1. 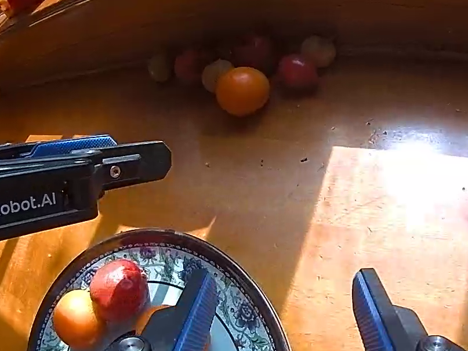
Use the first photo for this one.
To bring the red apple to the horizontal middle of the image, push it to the right.
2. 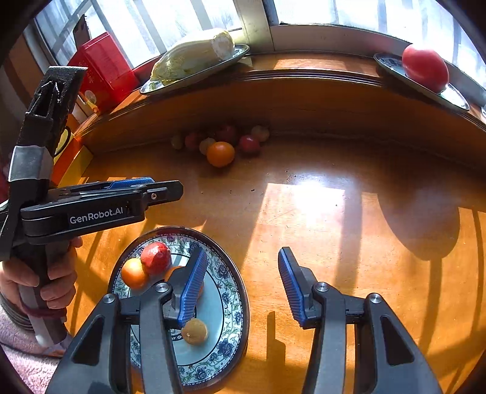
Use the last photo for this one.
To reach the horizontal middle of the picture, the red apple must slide right.
